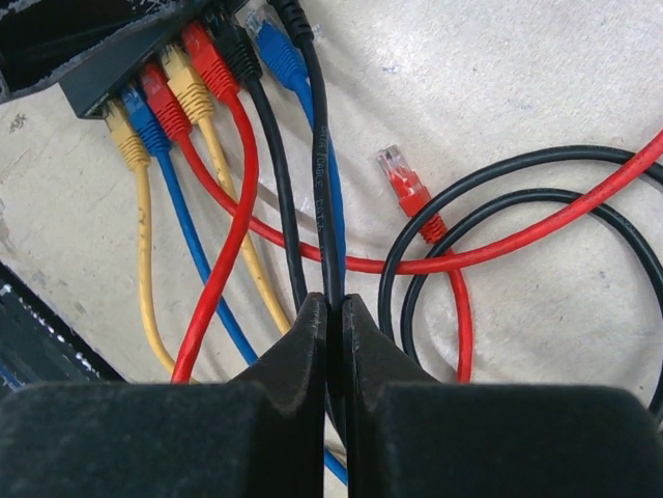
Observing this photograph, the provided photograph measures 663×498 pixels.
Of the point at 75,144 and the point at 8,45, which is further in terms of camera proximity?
the point at 75,144

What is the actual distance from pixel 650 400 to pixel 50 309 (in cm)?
33.4

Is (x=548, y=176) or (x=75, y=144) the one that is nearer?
(x=548, y=176)

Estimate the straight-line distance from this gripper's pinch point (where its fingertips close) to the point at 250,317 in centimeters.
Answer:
10.0

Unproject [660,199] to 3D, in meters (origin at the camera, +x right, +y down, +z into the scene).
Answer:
(0.120, -0.018, 0.160)

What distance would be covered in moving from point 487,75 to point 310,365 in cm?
14.0

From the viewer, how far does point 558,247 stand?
176 millimetres

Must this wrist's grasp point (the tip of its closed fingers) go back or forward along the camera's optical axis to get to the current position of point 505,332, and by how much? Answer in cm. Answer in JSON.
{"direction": "forward", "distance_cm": 4.3}

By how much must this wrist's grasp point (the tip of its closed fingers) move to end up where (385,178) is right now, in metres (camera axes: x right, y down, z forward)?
(0.022, -0.058, 0.048)

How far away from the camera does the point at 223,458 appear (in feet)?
0.10

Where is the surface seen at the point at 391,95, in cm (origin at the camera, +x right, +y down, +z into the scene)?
(2.5, -6.3, 18.7)

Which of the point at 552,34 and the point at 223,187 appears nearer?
the point at 552,34

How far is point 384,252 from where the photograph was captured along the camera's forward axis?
202 mm

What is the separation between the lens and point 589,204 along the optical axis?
161 mm

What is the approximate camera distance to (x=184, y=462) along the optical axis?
3.0cm

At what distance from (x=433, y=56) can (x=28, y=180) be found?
24.7 centimetres

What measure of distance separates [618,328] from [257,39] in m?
0.19

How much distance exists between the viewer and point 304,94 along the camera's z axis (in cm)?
18.5

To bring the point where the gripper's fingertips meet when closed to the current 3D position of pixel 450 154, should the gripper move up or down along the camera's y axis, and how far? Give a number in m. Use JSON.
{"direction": "up", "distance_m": 0.067}

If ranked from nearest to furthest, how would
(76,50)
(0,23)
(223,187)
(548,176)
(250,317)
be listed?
(0,23) < (76,50) < (548,176) < (223,187) < (250,317)

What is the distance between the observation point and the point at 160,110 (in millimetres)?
210

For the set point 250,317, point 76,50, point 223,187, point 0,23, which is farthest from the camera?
point 250,317

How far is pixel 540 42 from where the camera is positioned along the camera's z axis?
0.537ft

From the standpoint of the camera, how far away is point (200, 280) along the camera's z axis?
24.4 cm

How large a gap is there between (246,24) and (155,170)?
8.9 cm

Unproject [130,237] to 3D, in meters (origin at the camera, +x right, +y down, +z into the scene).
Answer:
(-0.114, -0.007, 0.255)

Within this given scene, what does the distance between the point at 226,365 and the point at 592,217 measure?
194 millimetres
